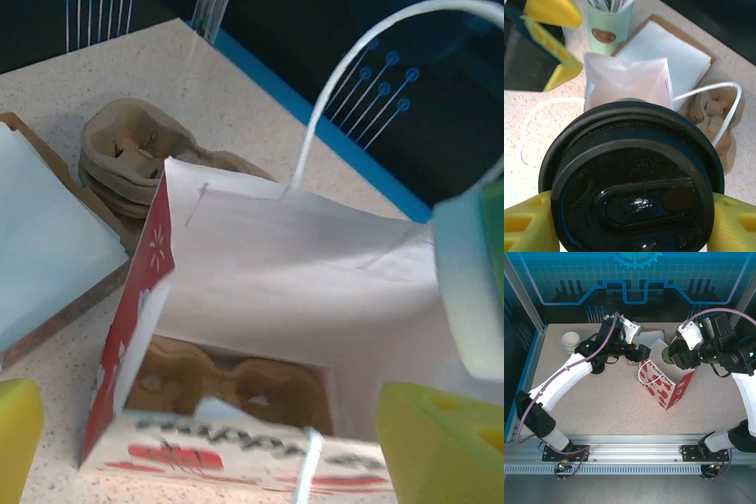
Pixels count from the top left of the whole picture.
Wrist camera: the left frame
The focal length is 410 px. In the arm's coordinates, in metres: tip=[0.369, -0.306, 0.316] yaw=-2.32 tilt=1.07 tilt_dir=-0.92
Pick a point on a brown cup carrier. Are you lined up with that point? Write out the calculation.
Brown cup carrier: pixel (233, 383)
Spot straight below the gripper: (153, 441)
Gap right in the image ≈ 0.103 m
Gap up in the image ≈ 0.077 m
Image right, in the arm's axes = (cos(yaw), sin(yaw)) = (cos(-2.32), sin(-2.32)) = (-0.681, -0.732)
Image up, in the arm's axes = (-sin(yaw), cos(yaw)) = (0.732, -0.681)
Move = gap right × image right + gap up × image up = 0.103 × (-0.681, -0.732) + 0.077 × (0.732, -0.681) = (-0.014, -0.128) m
New position = tip + move = (0.369, -0.306) + (-0.014, -0.128) = (0.355, -0.434) m
Distance to move = √((-0.014)² + (-0.128)²) = 0.129 m
Lined up (within 0.02 m)? 0.129 ≥ 0.02, so no
